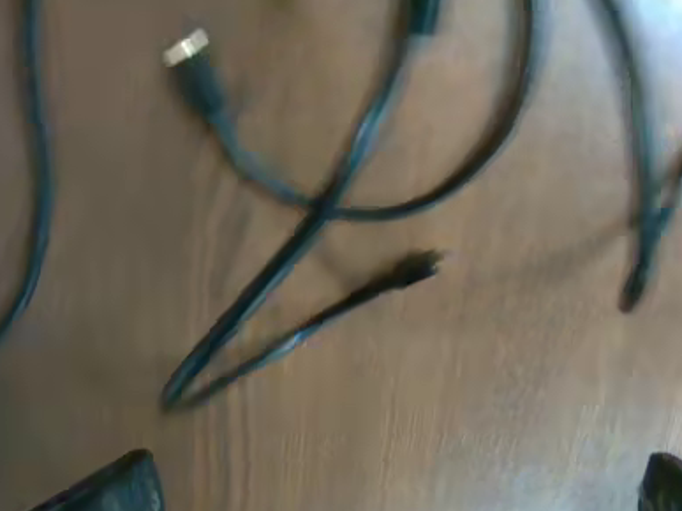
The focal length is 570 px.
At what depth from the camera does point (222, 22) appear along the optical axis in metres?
0.234

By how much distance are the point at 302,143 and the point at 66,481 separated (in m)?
0.215

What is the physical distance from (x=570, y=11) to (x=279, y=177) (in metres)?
0.140

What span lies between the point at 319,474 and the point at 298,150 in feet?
0.560

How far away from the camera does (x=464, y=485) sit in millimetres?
306

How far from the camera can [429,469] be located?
303mm

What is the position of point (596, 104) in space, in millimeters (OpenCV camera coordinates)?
(112, -66, 240)

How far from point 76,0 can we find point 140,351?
0.152 metres

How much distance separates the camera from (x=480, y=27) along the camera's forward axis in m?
0.231

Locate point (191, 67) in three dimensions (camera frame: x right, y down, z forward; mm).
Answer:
(-59, -76, 240)

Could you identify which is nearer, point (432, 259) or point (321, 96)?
point (321, 96)

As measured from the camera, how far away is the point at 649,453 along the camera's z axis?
0.982ft

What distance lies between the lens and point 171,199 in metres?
0.258

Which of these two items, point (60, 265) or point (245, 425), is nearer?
point (60, 265)

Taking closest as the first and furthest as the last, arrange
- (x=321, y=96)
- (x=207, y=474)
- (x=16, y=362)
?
(x=321, y=96), (x=16, y=362), (x=207, y=474)

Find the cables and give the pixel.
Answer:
(355, 166)

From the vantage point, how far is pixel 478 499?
30.9cm

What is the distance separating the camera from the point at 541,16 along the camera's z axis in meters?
0.229
